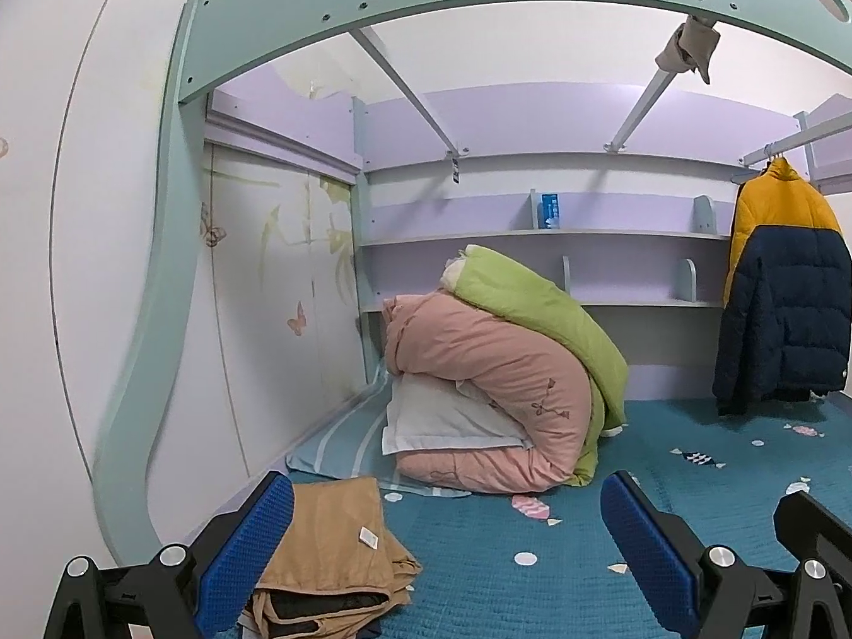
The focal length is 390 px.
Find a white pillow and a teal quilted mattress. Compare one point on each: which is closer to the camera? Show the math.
White pillow: at (439, 419), depth: about 92.0 cm
Teal quilted mattress: at (509, 627), depth: about 50.9 cm
Compare the depths: 50.9 < 92.0
Closer: teal quilted mattress
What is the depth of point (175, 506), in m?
0.587
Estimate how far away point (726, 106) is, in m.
0.949
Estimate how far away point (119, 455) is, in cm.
45.0
